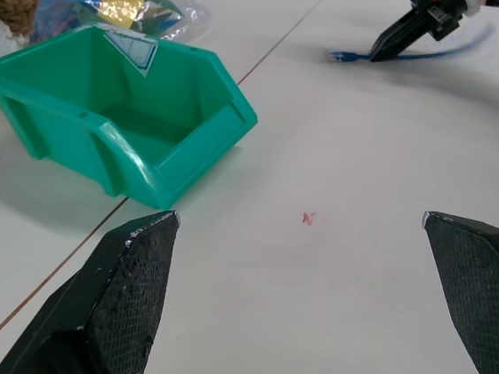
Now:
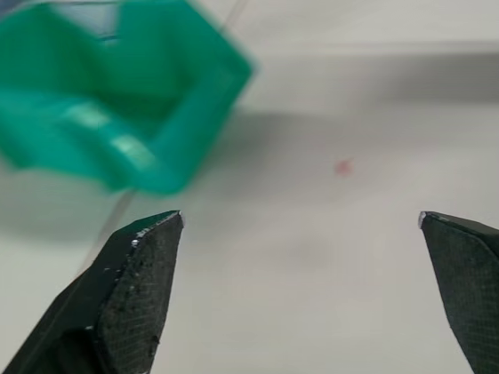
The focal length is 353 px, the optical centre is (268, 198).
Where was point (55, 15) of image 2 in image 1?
[99, 39]
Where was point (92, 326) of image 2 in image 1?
on the gripper
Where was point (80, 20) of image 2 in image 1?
[118, 48]
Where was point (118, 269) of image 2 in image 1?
on the gripper
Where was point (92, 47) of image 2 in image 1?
[122, 70]
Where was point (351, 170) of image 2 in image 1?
[310, 222]
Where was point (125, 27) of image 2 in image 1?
[154, 62]
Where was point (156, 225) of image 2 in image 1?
on the gripper
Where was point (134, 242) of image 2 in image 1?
on the gripper
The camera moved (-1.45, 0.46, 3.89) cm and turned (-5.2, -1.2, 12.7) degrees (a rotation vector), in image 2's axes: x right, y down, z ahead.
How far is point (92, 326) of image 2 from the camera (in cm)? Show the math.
Same point in image 1: it moves with the camera, so can't triangulate
Estimated depth ~ 5.6 cm
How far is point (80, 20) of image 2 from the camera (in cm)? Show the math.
Same point in image 1: (118, 48)
Lens distortion: small
With the camera's turn undone = (118, 48) rotated by (5.2, 1.2, -12.7) degrees = (87, 48)
Shift in y = 48 - 20 = 28 px
Pixels from centre = 48 - 198 = -150 px
Depth = (focal length * move down - pixels from centre * move ahead) / shift = (353 * 0.46 - (-150) * 3.89) / 28 = (162.38 - (-583.5)) / 28 = 745.88 / 28 = 26.6 cm
